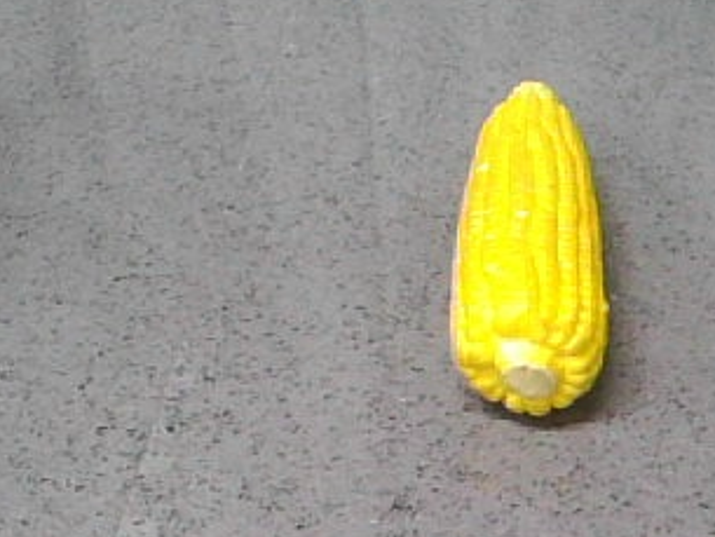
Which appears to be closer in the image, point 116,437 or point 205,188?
point 116,437

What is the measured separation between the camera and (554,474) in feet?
1.17

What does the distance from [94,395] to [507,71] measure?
261 millimetres

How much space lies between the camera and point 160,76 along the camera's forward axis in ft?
1.84

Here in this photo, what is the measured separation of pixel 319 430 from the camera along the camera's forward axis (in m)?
0.38

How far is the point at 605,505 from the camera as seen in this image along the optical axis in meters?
0.34

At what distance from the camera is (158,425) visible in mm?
382

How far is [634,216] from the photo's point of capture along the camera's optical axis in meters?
0.46

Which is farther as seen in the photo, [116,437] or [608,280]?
[608,280]

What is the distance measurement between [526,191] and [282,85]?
0.19 metres

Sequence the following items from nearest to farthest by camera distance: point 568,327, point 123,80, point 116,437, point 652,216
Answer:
point 568,327, point 116,437, point 652,216, point 123,80

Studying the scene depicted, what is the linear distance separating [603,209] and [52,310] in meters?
0.22

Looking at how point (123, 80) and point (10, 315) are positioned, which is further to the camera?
point (123, 80)

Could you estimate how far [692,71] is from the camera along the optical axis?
544mm

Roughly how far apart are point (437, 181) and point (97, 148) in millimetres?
148

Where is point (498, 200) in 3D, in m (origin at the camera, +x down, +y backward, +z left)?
(-0.023, -0.396, -0.048)

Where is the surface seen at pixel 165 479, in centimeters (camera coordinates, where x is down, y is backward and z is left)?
(6.6, -36.4, 6.0)

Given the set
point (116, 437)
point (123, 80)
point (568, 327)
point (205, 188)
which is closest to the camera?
point (568, 327)

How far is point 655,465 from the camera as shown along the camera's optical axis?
35.5 cm

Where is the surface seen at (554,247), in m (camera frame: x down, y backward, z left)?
(-0.007, -0.372, -0.064)

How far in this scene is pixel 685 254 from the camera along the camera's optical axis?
1.434 feet

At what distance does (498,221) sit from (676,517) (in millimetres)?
113

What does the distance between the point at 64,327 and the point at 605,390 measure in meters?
0.19
